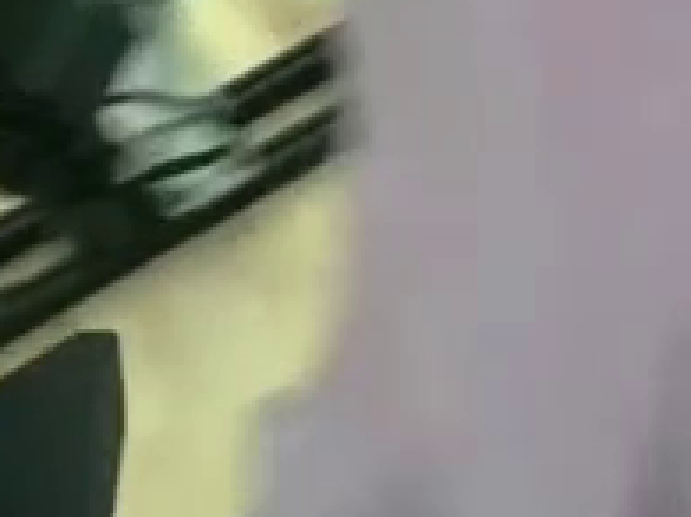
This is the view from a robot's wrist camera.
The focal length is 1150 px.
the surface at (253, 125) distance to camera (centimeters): 66.6
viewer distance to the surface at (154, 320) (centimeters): 62.0
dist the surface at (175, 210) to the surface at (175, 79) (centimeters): 9.9
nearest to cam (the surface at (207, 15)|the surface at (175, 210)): surface at (175, 210)
